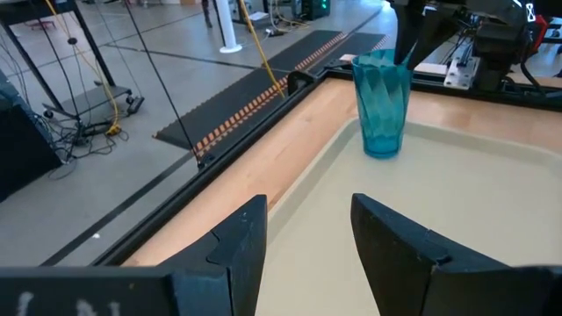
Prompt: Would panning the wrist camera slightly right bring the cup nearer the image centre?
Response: yes

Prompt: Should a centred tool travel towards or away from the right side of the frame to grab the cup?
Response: towards

